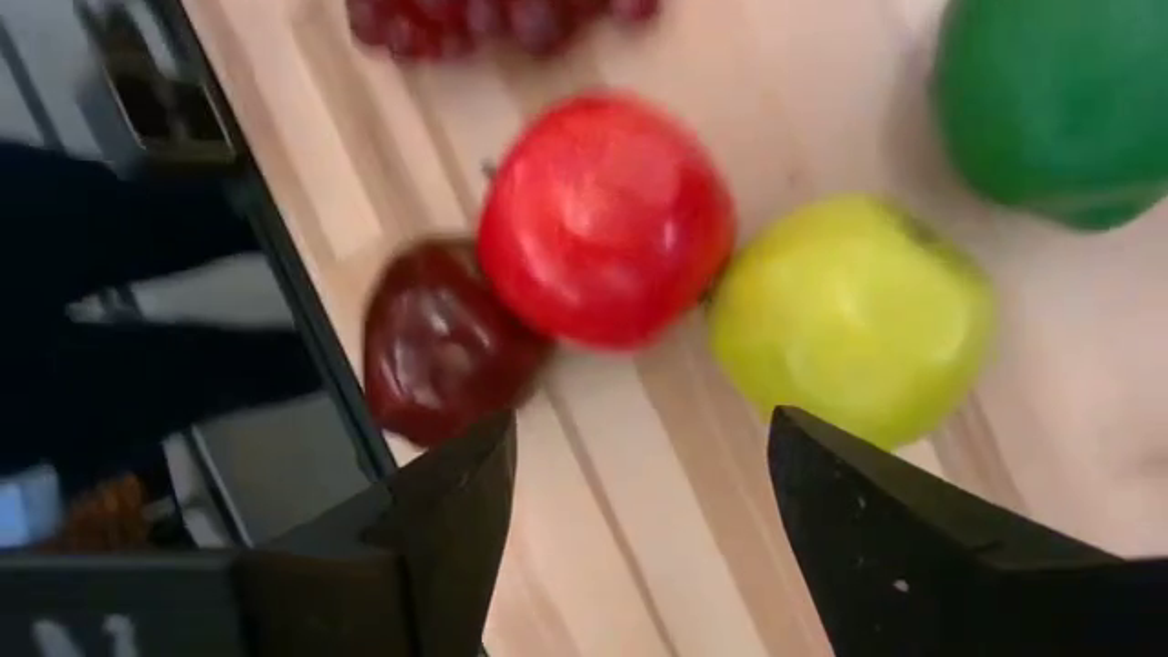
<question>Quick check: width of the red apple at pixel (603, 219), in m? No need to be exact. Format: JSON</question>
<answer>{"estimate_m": 0.07}</answer>
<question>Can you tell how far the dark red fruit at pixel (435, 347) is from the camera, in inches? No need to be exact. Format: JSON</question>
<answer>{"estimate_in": 8}</answer>
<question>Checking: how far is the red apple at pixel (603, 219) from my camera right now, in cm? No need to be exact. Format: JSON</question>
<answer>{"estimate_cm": 17}</answer>
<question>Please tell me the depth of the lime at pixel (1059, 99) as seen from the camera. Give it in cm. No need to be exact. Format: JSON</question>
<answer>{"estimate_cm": 14}</answer>
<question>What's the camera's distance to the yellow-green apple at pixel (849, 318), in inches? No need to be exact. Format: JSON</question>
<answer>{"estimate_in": 6}</answer>
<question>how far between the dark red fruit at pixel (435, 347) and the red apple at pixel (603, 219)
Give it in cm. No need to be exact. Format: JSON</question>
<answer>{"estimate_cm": 8}</answer>
